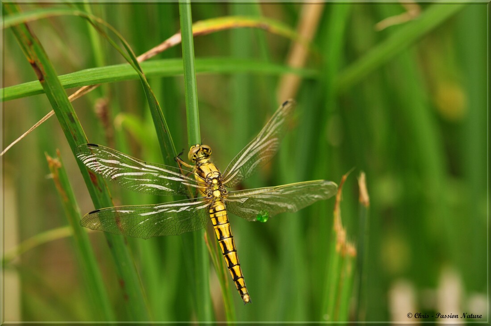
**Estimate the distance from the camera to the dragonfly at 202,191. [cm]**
16.1

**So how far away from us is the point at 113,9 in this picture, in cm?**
20.3

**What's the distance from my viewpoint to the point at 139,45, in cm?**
18.5

